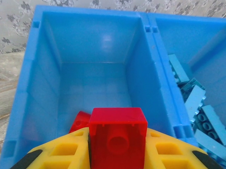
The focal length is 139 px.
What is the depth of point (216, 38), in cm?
24.3
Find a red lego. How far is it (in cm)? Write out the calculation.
Pixel: (117, 123)
Opposite edges: (90, 138), (144, 138)
Size in the image = 144 − 90 = 54 px
Physical size ≈ 2.9 cm
Depth = focal length × physical size / size in the image = 139 × 2.9 / 54 = 7.5 cm
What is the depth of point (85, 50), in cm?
24.6
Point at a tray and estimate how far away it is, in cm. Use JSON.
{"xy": [95, 81], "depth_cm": 26.1}
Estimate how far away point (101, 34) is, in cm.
21.8
